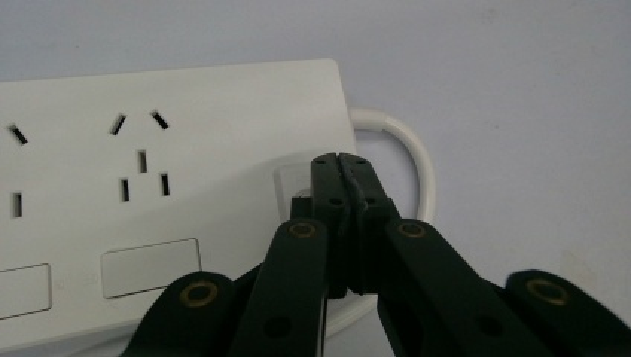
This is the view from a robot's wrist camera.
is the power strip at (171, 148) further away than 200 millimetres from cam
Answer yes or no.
no

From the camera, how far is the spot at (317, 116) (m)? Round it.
0.12 metres or so.

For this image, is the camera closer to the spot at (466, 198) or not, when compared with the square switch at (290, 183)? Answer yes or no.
no

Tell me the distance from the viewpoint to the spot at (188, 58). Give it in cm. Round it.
I'd estimate 15 centimetres.

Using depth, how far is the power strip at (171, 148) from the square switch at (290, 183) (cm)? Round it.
I get 4 centimetres.

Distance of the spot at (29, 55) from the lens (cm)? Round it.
13 centimetres, roughly.

